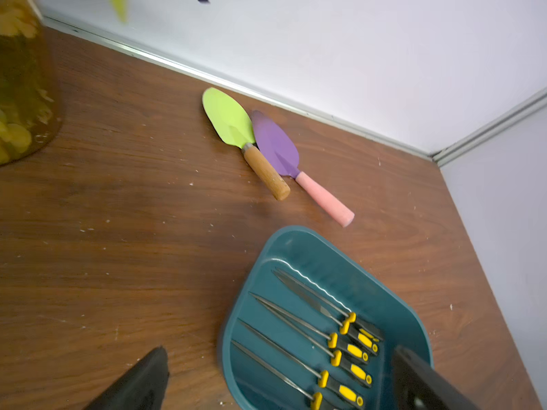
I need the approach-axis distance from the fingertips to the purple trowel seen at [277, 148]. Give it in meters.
0.308
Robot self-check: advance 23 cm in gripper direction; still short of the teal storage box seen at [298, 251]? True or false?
false
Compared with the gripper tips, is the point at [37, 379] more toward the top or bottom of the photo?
bottom
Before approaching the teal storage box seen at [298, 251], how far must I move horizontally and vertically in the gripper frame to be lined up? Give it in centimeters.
right 2.6, then down 6.4
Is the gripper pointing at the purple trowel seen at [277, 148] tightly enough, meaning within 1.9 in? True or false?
true
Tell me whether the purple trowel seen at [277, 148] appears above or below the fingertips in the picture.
above
